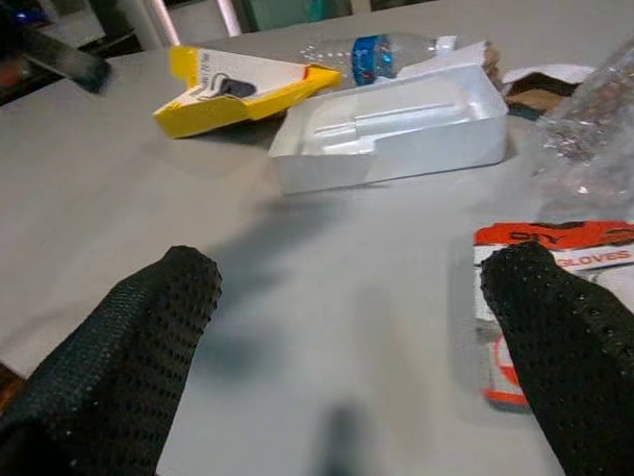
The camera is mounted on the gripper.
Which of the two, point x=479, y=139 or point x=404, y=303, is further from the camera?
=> Point x=479, y=139
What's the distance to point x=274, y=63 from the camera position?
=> 40.1 cm
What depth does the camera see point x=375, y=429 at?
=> 14.8 cm
